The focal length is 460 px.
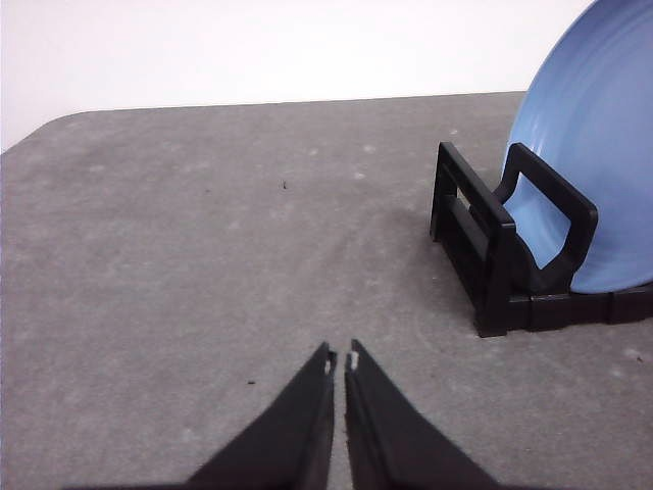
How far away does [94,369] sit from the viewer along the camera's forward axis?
273 mm

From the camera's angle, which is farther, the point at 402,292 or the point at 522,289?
the point at 402,292

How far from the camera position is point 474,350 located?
27.5 cm

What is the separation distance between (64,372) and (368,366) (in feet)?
0.783

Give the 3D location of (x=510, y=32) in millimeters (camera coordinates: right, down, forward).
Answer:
(242, -300, 659)

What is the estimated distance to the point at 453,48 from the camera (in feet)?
2.193

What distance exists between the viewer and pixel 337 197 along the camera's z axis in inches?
17.31

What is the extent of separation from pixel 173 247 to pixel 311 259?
0.115 metres

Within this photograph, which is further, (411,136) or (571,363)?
(411,136)

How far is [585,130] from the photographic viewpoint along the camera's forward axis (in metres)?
0.330

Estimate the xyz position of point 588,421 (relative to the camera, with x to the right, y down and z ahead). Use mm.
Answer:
(124, 88, 233)

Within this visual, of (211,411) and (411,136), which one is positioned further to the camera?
(411,136)

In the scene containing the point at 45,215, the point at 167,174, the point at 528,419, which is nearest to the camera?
the point at 528,419

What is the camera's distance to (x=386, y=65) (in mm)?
678

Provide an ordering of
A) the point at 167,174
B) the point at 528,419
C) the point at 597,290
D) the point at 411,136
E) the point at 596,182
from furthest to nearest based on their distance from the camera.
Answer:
the point at 411,136 > the point at 167,174 > the point at 596,182 > the point at 597,290 > the point at 528,419

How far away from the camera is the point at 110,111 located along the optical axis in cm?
69.6

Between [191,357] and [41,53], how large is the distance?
60.2cm

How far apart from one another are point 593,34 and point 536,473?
284 millimetres

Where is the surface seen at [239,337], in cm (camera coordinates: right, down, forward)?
(-6.2, 5.8, 28.9)

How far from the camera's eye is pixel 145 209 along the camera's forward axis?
43.2 cm

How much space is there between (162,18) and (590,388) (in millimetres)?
661

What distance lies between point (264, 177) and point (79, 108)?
1.308 feet

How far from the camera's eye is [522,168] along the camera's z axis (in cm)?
32.4
